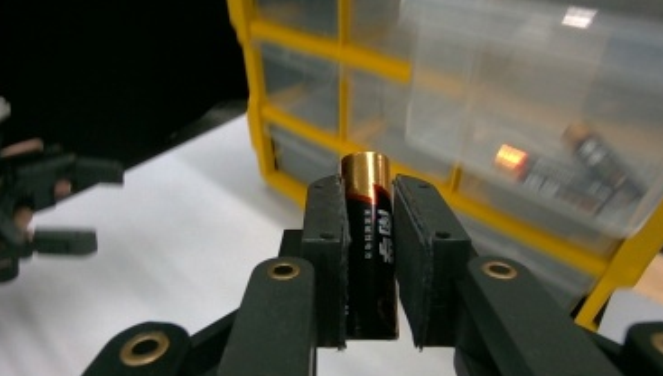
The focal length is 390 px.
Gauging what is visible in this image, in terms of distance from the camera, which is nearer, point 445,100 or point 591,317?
point 445,100

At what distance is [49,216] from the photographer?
1.646ft

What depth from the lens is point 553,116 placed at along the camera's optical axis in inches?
6.11

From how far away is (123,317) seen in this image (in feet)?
1.253

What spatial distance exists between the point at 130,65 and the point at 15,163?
1087 mm

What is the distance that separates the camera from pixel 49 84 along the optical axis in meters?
1.123

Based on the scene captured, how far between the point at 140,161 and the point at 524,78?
62.01 inches

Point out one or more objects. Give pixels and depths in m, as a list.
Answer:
- battery [369,239]: 0.104 m

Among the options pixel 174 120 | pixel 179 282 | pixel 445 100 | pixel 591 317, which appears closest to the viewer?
pixel 445 100

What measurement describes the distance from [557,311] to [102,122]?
4.912 feet

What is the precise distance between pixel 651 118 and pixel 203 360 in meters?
0.159

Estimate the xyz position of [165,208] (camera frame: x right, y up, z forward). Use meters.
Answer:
(-0.212, -0.026, 0.504)

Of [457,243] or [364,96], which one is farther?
[364,96]

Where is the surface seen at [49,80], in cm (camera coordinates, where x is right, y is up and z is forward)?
(-80.6, 30.8, 112.0)

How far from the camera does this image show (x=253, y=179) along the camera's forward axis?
0.544 m

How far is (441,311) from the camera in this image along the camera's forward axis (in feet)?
0.260

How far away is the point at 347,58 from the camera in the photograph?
33.3 cm

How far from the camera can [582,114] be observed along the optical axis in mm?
148
